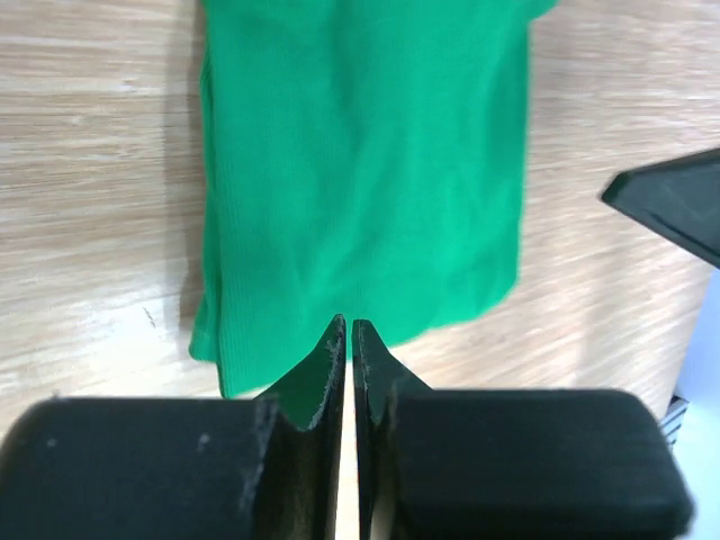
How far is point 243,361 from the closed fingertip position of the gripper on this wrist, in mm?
56

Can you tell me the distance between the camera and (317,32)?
6.81 inches

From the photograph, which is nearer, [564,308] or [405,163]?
[405,163]

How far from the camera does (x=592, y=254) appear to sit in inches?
14.42

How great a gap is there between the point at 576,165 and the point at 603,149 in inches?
1.27

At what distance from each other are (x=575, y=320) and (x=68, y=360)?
0.372 metres

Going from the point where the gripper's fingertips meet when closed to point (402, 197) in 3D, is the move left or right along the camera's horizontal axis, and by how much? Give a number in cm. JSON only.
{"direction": "right", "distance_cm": 2.3}

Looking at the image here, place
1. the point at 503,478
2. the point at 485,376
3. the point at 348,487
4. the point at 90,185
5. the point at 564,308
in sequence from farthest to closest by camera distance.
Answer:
1. the point at 564,308
2. the point at 485,376
3. the point at 348,487
4. the point at 90,185
5. the point at 503,478

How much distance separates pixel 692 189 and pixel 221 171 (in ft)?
0.562

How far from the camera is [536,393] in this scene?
35 millimetres

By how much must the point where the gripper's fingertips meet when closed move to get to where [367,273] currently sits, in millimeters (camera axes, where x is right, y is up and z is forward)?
(6, 18, 55)

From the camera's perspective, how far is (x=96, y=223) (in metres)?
0.164

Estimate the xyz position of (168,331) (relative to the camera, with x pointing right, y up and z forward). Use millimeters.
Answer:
(-84, -26, 193)

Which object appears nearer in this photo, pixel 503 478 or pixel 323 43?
pixel 503 478

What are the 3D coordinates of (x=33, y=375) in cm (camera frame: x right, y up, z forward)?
(-12.7, -4.0, 16.9)

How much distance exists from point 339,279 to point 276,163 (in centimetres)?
5.7

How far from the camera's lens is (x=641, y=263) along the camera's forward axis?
0.422 metres

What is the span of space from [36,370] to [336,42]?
0.576 ft

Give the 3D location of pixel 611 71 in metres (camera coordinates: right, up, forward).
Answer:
(0.173, 0.139, 0.302)

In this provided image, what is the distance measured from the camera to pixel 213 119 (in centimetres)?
16.1

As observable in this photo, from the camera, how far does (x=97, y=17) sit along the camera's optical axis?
14.5 centimetres

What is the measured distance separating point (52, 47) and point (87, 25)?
13 mm

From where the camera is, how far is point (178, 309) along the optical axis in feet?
0.630

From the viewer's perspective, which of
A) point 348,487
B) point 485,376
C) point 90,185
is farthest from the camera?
point 485,376

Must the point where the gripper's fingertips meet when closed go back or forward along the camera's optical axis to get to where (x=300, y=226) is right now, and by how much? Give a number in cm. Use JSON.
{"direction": "forward", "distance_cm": 3.5}

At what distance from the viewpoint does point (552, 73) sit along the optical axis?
0.271m

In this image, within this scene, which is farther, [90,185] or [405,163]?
[405,163]
